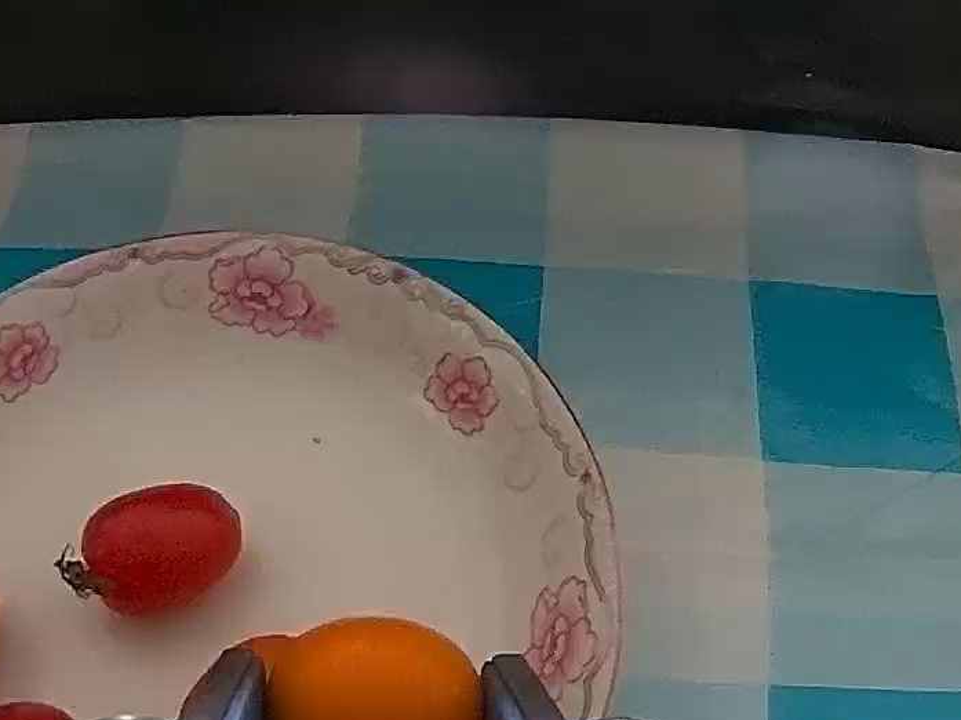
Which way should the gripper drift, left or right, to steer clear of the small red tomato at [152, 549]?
right

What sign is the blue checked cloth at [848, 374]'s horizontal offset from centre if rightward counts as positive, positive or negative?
positive

